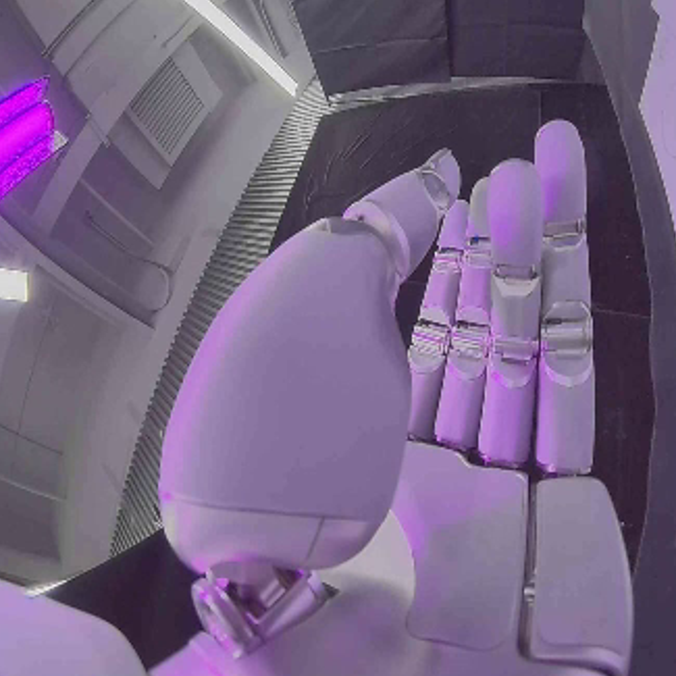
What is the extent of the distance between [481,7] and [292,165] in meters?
0.996

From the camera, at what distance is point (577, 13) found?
0.465 m

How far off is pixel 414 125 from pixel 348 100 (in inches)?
18.57

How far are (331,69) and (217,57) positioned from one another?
1.024 m

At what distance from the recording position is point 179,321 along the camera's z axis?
1.236 m

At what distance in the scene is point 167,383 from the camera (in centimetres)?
114.9

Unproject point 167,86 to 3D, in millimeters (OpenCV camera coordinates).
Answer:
(-1084, -1133, 1256)

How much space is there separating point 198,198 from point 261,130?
53.2 centimetres

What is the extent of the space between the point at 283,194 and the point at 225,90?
3.638 feet

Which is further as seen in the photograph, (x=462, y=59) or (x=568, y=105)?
(x=462, y=59)

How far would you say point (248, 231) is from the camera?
1.208 metres

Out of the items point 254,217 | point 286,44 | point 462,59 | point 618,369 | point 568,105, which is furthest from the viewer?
point 286,44

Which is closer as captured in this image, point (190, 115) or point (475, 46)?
point (475, 46)

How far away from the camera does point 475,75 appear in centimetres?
87.6

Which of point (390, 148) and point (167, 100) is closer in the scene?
point (390, 148)

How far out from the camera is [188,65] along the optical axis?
1309mm

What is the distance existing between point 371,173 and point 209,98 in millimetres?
1369

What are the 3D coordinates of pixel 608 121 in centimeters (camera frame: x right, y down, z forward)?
(96.6, -58.9, 57.1)

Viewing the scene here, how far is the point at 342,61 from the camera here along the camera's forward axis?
3.415ft

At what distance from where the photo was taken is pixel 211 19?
97.5 centimetres

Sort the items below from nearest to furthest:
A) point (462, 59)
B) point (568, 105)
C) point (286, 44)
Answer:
point (568, 105) → point (462, 59) → point (286, 44)

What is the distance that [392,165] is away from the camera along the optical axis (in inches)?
37.37

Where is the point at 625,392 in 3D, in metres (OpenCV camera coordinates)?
(0.698, 0.148, 0.469)
